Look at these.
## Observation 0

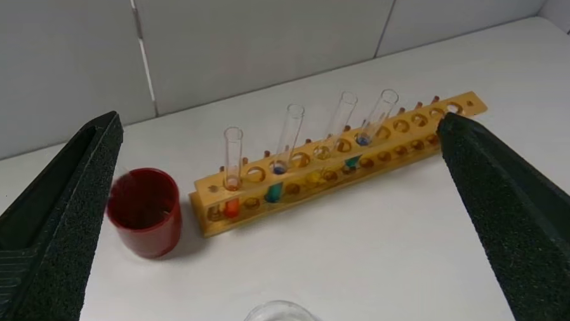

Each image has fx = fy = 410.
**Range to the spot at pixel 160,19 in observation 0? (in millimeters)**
Approximately 488 mm.

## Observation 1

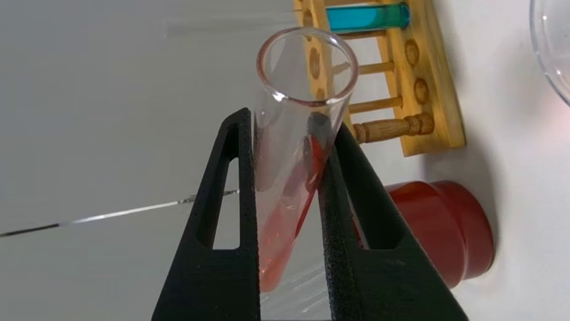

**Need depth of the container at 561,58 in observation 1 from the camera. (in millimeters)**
Approximately 170 mm.

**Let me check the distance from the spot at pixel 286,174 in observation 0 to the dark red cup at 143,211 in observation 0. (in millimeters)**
Approximately 188 mm.

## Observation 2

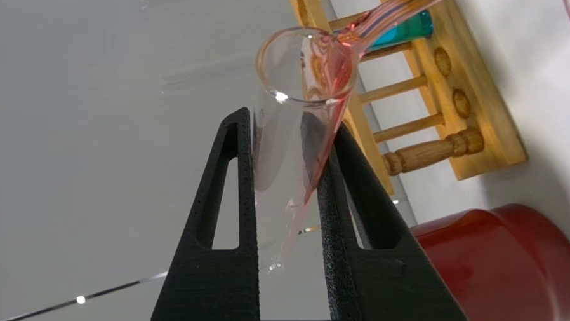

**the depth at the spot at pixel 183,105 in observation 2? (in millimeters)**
Approximately 459 mm.

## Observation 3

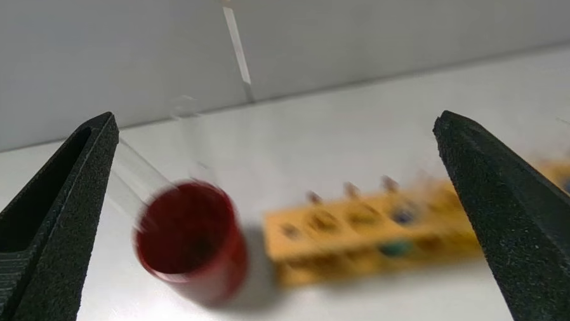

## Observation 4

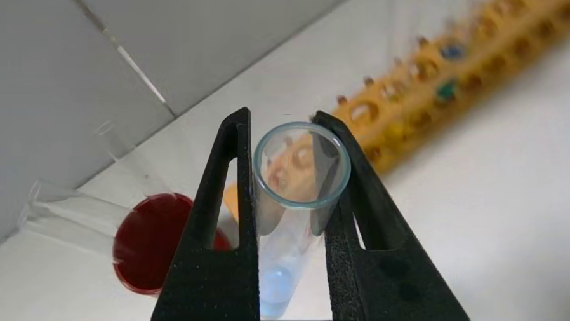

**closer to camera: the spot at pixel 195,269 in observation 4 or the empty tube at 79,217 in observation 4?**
The spot at pixel 195,269 in observation 4.

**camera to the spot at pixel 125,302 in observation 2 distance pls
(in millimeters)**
Approximately 421 mm.

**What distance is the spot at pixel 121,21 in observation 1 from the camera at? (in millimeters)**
Approximately 451 mm.

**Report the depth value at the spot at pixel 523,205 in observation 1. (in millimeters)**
Approximately 251 mm.

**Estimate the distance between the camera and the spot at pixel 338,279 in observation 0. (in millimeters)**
Approximately 509 mm.

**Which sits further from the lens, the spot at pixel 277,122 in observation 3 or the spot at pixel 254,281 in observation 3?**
The spot at pixel 277,122 in observation 3.

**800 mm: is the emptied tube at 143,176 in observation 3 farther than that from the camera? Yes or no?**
No.

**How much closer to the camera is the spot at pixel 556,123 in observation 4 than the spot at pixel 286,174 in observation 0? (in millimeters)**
114 mm.

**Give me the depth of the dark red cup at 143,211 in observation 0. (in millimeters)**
Approximately 509 mm.

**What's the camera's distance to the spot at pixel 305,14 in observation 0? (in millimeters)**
Approximately 587 mm.

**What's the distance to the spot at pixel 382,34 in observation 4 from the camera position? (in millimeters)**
Approximately 475 mm.

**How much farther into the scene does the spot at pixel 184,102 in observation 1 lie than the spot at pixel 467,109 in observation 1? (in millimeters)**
Approximately 180 mm.

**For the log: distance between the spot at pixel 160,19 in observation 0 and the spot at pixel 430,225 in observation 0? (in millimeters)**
Approximately 438 mm.

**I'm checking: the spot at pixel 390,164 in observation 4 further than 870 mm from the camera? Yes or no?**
No.

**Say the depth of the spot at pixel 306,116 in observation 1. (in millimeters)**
Approximately 93 mm.

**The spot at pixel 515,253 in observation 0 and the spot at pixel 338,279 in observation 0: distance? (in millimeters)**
Approximately 431 mm.

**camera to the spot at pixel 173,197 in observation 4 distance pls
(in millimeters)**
Approximately 332 mm.

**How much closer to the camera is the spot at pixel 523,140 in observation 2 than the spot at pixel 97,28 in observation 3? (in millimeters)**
126 mm.

